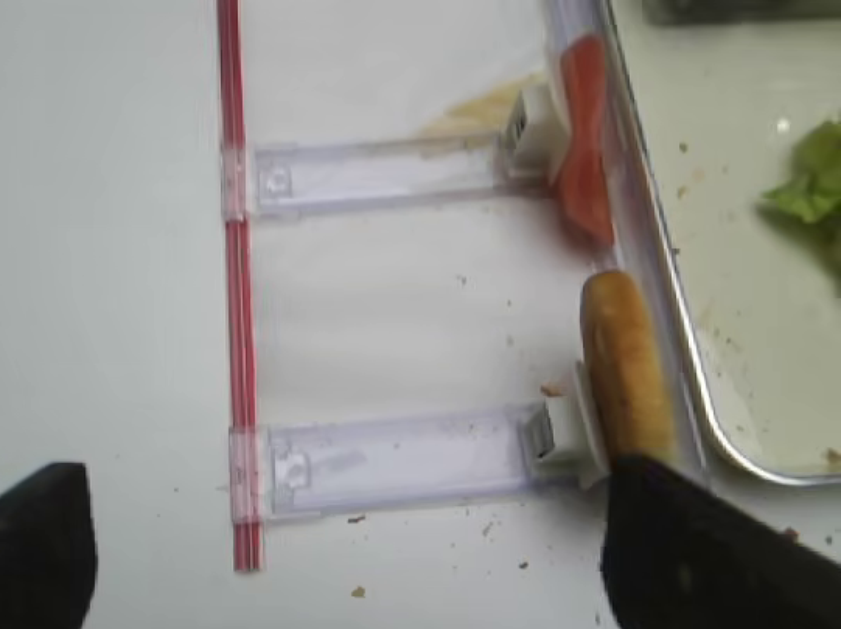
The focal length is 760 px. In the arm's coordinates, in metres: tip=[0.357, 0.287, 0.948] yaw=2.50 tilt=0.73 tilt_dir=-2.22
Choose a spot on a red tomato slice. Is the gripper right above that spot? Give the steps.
Red tomato slice: at (580, 185)
Where the gripper would land: (343, 579)
Offset right in the picture ≈ 0.102 m
Offset up in the picture ≈ 0.156 m
Picture right, in the arm's axes = (cos(yaw), sin(yaw)) = (cos(2.50), sin(2.50)) = (-0.801, 0.598)
Picture up, in the arm's axes = (-sin(yaw), cos(yaw)) = (-0.598, -0.801)
Move = offset right · picture right + offset up · picture up = 0.102 · (-0.801, 0.598) + 0.156 · (-0.598, -0.801) = (-0.175, -0.064) m
Goal = tip + move = (0.357, 0.287) + (-0.175, -0.064) = (0.182, 0.223) m
Length of the move = √((-0.175)² + (-0.064)²) = 0.186 m
Lined up (within 0.02 m)? 0.186 ≥ 0.02, so no
